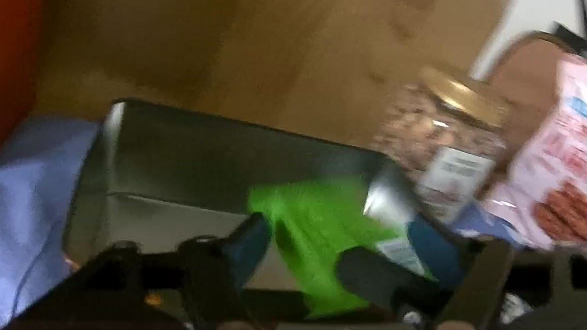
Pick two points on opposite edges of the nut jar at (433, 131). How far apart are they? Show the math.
Actual size: about 11.3 cm
Endpoints: (393, 102), (490, 172)
Size in the image = sqrt((490 - 393)^2 + (172 - 102)^2) = 120 px
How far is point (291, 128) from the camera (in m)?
0.374
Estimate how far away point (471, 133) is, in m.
0.307
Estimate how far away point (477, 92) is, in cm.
29.9
